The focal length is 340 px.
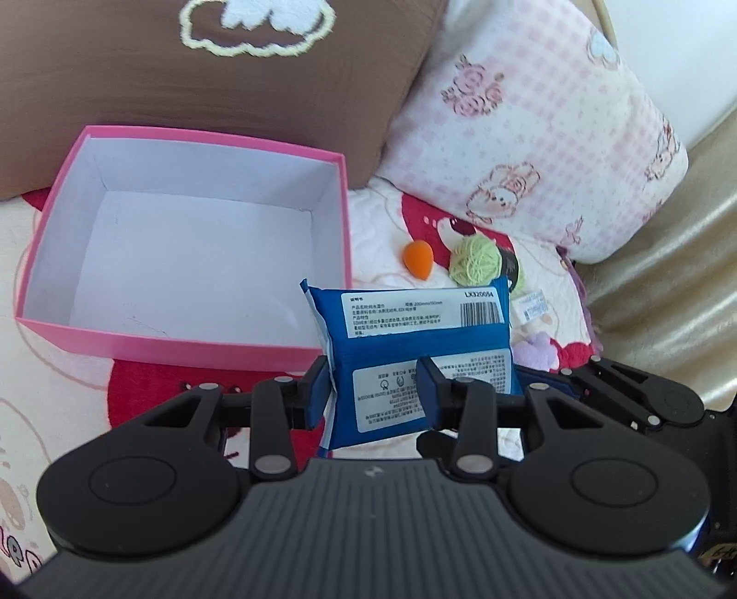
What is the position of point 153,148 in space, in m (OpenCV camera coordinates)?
(-0.222, -0.137, 0.279)

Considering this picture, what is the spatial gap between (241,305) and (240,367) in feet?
0.245

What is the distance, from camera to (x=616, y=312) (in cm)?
80.7

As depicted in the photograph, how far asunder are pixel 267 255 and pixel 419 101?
270 millimetres

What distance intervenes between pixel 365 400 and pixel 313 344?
8.90 inches

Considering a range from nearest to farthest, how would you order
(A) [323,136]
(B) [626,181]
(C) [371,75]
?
(C) [371,75]
(A) [323,136]
(B) [626,181]

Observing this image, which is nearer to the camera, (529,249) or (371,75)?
(371,75)

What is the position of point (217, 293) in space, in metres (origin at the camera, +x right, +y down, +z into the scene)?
(-0.163, 0.010, 0.338)

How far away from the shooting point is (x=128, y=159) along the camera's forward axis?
281 millimetres

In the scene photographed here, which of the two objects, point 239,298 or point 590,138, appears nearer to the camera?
point 239,298

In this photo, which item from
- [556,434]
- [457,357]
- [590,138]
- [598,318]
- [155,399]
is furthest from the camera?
[598,318]

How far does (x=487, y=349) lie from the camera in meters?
0.164

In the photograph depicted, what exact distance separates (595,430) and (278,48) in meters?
0.362

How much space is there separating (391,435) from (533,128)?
442 millimetres

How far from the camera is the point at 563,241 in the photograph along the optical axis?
61.0 centimetres

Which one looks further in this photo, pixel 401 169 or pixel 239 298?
pixel 401 169

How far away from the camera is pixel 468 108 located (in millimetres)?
380

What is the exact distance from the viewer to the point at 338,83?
12.31 inches

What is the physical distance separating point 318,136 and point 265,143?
0.237 feet

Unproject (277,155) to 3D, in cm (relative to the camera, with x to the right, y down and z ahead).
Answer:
(-9.6, -13.1, 32.4)

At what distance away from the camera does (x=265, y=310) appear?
1.161ft

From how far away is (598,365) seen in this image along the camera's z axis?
6.71 inches

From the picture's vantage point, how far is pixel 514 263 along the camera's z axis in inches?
18.12
